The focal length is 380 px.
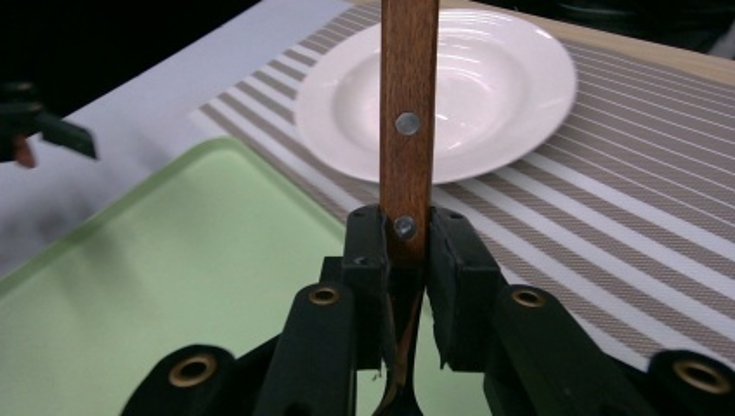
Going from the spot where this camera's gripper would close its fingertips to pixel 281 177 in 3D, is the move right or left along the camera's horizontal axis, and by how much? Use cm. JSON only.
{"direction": "left", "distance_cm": 7.4}

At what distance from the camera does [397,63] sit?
81 millimetres

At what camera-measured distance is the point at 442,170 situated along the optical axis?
0.237 m

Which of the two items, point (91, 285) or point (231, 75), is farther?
point (231, 75)

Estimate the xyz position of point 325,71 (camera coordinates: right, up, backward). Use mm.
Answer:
(-37, 120, -332)

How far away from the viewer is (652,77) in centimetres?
29.6

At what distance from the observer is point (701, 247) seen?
0.686ft

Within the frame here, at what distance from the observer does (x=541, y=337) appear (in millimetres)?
57

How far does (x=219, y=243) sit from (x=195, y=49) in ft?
1.061

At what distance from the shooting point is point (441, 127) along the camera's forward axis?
296 millimetres

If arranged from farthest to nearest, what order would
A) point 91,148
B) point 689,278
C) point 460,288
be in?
point 91,148
point 689,278
point 460,288

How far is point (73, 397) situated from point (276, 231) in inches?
6.23

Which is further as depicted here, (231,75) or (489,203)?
(231,75)

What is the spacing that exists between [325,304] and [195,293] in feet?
0.739

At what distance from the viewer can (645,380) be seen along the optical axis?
0.058 metres

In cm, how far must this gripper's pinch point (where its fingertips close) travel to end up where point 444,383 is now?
11.9

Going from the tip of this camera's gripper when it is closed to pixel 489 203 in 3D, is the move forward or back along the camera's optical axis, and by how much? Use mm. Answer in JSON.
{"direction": "forward", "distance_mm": 141}

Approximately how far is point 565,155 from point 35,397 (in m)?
0.384

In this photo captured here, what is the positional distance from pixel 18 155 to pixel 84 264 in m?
0.091

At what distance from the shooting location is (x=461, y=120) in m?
0.297

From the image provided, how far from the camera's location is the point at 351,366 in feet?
0.172

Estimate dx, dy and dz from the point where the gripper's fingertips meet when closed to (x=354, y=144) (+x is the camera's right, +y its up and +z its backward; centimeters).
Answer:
(-1.8, 5.3, -16.5)

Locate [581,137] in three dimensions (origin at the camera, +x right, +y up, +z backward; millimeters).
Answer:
(156, 51, -272)

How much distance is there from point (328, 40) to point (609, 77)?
281 mm

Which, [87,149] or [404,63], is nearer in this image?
[404,63]

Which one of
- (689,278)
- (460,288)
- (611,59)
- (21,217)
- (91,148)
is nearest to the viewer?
(460,288)

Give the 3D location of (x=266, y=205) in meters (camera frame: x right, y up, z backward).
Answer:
(-0.078, 0.002, -0.291)
